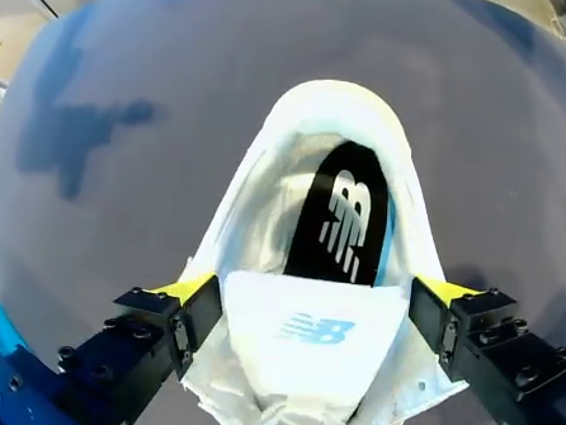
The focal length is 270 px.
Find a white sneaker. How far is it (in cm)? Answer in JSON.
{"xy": [314, 368], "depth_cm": 9.2}
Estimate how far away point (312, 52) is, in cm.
23.3
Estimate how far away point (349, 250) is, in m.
0.14
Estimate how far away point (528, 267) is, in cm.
17.4
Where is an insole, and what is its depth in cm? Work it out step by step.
Pixel: (336, 246)
Opposite edges: (304, 205), (385, 223)
Apparent span = √((385 − 304)² + (223 − 205)²) = 83 px
Physical span ≈ 4.3 cm
Depth = focal length × physical span ÷ apparent span = 270 × 4.3 ÷ 83 = 14.0 cm
